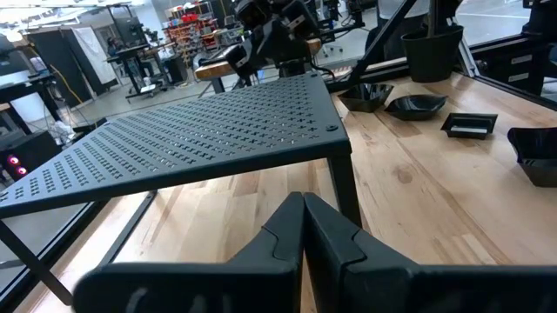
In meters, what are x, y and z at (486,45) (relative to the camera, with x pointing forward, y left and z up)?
(0.727, -0.536, 0.298)

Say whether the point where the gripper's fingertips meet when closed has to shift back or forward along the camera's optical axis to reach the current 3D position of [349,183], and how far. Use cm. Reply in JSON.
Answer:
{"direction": "forward", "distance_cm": 10.2}

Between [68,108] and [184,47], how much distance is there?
1.653m

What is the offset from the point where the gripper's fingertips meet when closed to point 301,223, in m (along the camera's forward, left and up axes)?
(-0.031, 0.004, 0.001)

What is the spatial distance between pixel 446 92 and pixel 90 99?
4.272 metres

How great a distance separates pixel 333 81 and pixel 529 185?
50.4cm

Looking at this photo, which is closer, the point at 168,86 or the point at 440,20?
the point at 440,20

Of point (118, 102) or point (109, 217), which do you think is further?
point (118, 102)

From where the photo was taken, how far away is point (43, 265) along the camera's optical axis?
11.15 inches

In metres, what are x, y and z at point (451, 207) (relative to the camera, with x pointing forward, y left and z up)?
(0.297, -0.181, -0.051)

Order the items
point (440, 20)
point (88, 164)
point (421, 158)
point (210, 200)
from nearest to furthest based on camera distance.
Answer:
point (88, 164) < point (421, 158) < point (210, 200) < point (440, 20)

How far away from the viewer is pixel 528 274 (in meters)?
0.036

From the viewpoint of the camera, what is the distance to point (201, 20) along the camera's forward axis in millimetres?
3475

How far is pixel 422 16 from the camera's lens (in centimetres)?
67.4

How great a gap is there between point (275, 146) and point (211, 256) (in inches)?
7.20

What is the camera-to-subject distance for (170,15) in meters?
3.480

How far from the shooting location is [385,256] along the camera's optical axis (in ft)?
0.197

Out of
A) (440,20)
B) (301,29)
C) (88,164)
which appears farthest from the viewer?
(440,20)

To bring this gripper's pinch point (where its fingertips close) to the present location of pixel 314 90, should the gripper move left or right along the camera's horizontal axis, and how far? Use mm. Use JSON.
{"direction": "right", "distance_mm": 27}

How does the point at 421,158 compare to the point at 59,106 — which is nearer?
the point at 421,158

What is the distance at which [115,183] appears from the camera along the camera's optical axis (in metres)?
0.215

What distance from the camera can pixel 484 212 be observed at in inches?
11.05

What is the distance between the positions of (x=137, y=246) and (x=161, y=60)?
150.69 inches

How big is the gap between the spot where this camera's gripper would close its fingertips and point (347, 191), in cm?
11.4

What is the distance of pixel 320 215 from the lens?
3.31 inches

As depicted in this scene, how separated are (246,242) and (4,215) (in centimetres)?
22.1

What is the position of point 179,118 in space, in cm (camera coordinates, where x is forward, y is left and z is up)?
(33.5, 12.0, 4.9)
